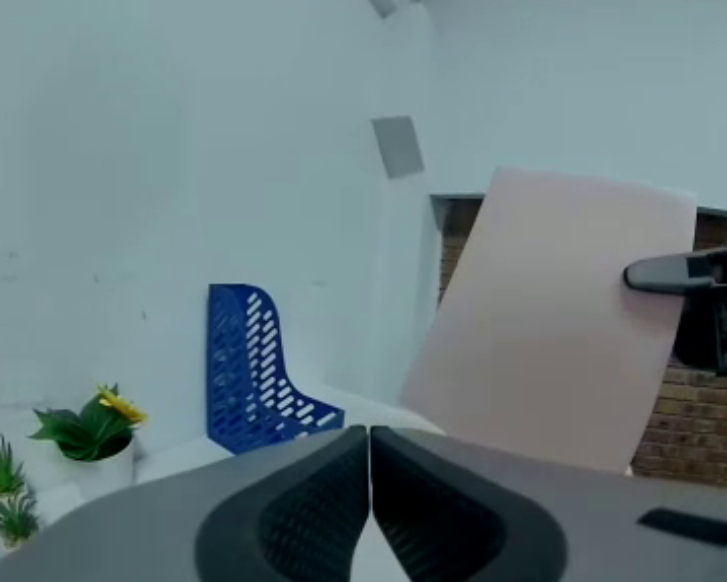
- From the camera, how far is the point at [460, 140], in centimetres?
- Its depth is about 99 cm.
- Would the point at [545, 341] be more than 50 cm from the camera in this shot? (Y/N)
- N.
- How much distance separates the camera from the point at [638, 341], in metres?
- Its depth is about 0.22 m.
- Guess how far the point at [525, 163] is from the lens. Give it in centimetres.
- 92 cm.
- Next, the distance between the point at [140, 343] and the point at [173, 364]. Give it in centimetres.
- The distance is about 7 cm.
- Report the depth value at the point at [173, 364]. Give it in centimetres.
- 47 cm, roughly.
